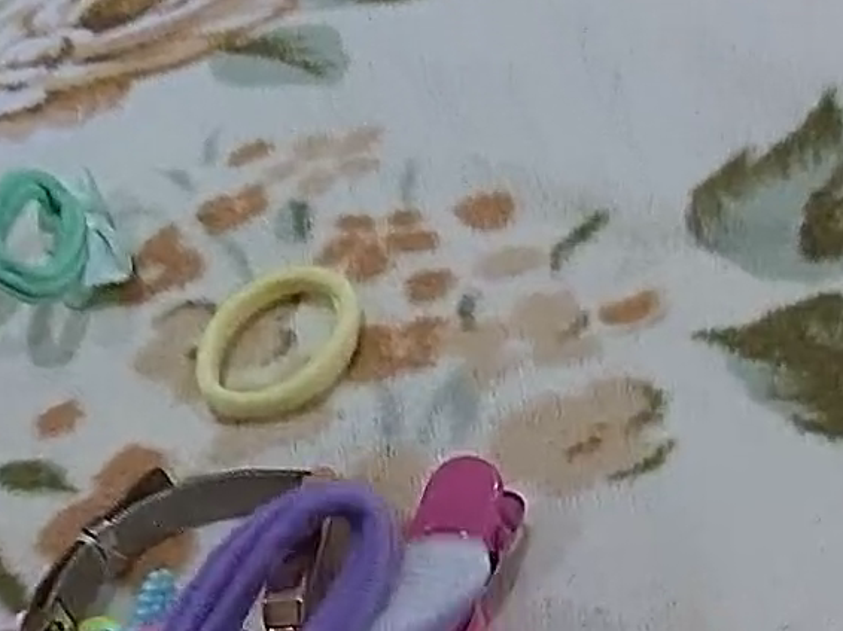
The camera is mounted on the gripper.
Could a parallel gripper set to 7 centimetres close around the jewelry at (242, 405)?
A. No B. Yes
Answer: B. Yes
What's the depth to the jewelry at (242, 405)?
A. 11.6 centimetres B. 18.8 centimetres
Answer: B. 18.8 centimetres
